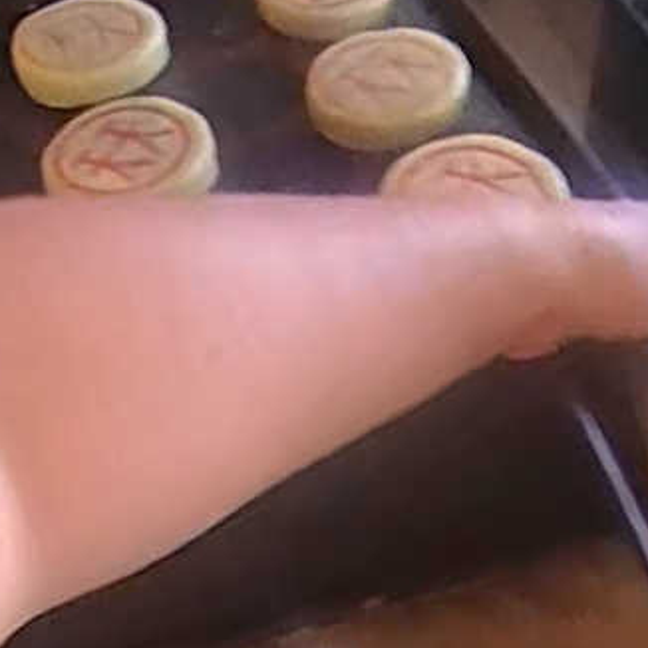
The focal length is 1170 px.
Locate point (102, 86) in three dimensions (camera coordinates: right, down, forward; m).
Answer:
(-0.146, -0.156, 0.765)

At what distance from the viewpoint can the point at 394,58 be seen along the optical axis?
737 mm

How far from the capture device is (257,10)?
0.785 meters

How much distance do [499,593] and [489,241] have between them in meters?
0.376

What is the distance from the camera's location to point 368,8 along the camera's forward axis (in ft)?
2.656

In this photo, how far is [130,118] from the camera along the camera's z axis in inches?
27.78

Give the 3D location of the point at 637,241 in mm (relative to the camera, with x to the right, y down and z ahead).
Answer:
(115, -30, 426)

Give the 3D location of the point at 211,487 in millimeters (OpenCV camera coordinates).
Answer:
(-33, 48, 350)

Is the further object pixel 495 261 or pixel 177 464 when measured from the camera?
pixel 495 261

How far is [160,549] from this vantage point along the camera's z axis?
1.149ft

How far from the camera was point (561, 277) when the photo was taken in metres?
0.413

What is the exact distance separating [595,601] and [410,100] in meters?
0.324

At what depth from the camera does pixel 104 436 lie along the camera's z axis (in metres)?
0.314

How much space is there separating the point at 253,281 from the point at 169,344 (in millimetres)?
33

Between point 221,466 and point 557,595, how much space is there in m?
0.420

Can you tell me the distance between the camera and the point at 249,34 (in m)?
0.784

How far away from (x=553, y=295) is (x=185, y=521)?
0.156 metres

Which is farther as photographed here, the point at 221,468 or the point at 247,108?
the point at 247,108

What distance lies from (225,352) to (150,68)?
485 mm

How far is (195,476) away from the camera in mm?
342

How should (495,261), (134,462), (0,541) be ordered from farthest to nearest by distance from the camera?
(495,261) → (134,462) → (0,541)

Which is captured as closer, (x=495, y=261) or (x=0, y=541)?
(x=0, y=541)

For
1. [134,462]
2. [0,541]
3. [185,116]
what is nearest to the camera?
[0,541]
